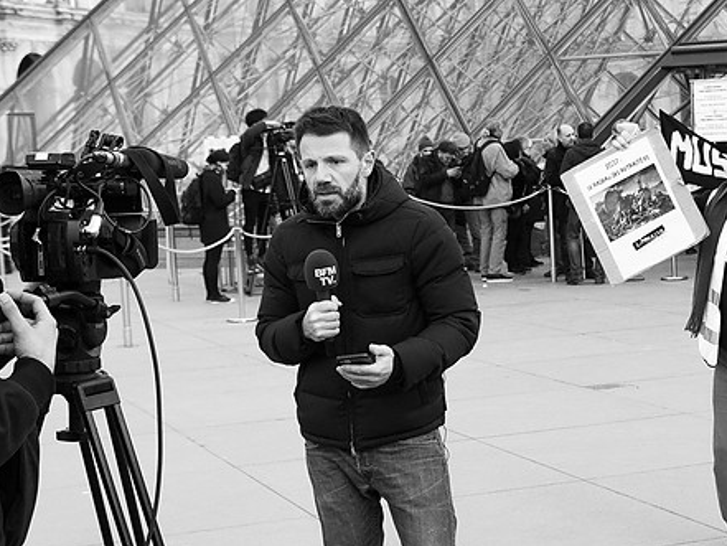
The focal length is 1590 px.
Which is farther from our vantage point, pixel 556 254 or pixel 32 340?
pixel 556 254

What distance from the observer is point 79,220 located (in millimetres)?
3374

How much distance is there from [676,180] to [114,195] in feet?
10.1

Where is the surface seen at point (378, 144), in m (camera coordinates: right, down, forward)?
(0.22, -1.90, 23.64)

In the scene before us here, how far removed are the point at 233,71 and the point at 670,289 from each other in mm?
9848

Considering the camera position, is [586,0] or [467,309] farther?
[586,0]

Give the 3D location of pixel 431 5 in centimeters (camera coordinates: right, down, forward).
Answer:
(102, -400, 2396)

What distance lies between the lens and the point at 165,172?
3673 millimetres

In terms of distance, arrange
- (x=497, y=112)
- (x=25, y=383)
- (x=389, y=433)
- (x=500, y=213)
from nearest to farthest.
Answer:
(x=25, y=383) → (x=389, y=433) → (x=500, y=213) → (x=497, y=112)

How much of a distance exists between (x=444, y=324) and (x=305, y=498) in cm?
342

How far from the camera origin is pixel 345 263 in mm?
4360

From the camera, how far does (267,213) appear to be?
1772 centimetres

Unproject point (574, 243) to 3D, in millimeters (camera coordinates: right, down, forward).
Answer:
(2387, -339, 17912)

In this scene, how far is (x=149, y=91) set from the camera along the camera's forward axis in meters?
24.9

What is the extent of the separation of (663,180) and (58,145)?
66.3 feet

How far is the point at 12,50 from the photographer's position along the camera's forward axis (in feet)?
264

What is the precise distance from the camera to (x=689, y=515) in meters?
6.90

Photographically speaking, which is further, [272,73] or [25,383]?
[272,73]

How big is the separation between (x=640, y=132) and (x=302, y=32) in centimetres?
1830

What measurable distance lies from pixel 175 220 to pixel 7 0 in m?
80.3

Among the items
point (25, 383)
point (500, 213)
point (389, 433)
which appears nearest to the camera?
point (25, 383)

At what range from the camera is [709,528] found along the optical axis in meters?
6.66

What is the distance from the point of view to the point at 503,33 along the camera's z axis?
77.3 feet
